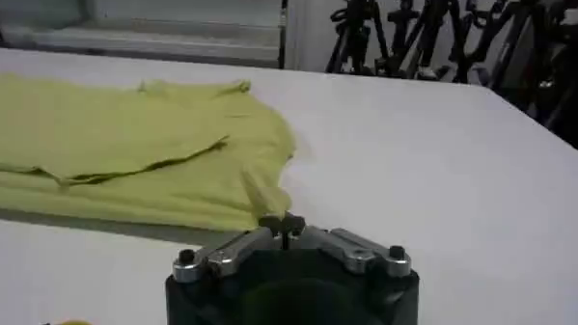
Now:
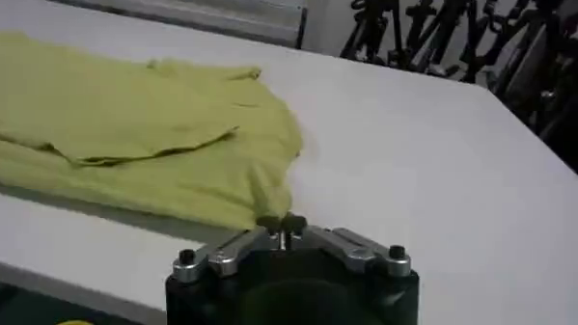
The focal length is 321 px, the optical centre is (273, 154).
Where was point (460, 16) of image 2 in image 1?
[443, 16]
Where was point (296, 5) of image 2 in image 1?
[274, 24]
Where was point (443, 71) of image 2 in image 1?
[433, 73]
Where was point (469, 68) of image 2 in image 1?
[459, 67]
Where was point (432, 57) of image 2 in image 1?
[421, 60]
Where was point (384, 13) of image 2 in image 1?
[365, 22]
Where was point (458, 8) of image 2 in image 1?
[440, 8]
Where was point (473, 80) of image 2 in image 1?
[465, 79]
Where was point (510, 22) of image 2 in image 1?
[495, 16]
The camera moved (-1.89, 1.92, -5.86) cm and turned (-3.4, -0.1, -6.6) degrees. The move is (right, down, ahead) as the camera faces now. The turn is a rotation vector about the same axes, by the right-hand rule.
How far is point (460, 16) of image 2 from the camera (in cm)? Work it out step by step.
In image 1: (443, 16)
Lens distortion: small
Without the rotation = (443, 16) rotated by (3.4, 0.1, 6.6) degrees = (464, 14)
Disparity in x = 464 - 460 = 4 px, too small to triangulate
Depth by eye ~ 111.9 cm
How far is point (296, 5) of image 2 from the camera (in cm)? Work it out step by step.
In image 1: (274, 24)
Lens distortion: small
Without the rotation = (274, 24) rotated by (3.4, 0.1, 6.6) degrees = (291, 2)
Disparity in x = 291 - 296 = -5 px, too small to triangulate
Depth by eye ~ 137.4 cm
